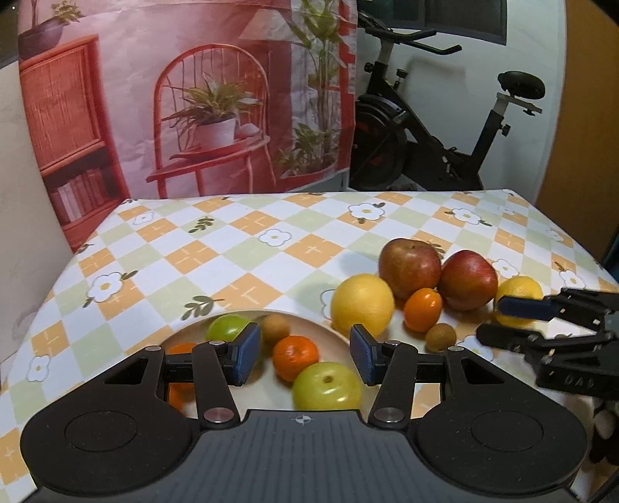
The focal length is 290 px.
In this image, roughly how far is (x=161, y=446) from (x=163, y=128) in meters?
0.82

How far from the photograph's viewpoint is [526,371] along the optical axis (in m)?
0.21

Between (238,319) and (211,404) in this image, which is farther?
(238,319)

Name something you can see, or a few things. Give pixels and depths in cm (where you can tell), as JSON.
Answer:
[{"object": "beige plate", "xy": [329, 334], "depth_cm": 22.9}, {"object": "small brown fruit", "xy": [276, 327], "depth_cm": 22.7}, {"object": "exercise bike", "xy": [445, 166]}]

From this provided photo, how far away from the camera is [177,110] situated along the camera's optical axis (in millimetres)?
665

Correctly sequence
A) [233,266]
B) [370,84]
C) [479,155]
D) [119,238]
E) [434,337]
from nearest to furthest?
[434,337], [233,266], [119,238], [479,155], [370,84]

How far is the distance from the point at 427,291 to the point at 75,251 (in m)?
0.82

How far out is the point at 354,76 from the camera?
3.613 ft

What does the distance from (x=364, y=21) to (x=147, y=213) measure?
3.976 feet

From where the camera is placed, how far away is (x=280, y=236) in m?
0.39

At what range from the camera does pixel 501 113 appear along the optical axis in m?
0.83

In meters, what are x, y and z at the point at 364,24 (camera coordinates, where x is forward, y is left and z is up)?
(0.937, -0.266, 1.046)

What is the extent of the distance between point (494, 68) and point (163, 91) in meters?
1.39

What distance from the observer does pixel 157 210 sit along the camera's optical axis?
46.5 cm

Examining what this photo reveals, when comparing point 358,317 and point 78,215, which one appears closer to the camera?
point 358,317

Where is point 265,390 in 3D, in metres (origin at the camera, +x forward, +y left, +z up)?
(0.210, 0.031, -0.101)

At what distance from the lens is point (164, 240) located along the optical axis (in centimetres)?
38.5

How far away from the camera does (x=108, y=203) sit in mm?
625
